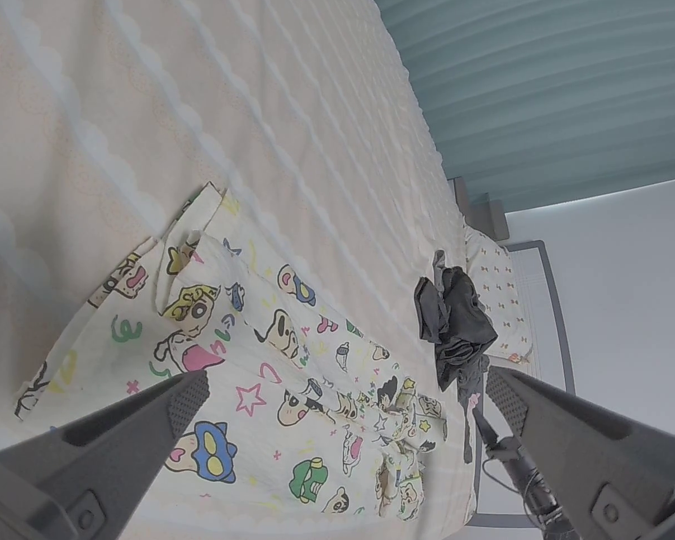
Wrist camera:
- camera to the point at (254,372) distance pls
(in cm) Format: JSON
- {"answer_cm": 19.5}
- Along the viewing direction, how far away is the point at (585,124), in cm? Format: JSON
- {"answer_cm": 112.1}
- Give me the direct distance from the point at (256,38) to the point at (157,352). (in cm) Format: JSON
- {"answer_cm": 32.5}
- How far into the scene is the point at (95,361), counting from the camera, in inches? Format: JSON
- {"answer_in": 4.5}
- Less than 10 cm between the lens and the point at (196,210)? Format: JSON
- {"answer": false}
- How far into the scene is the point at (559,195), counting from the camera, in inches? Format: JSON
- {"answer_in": 62.1}
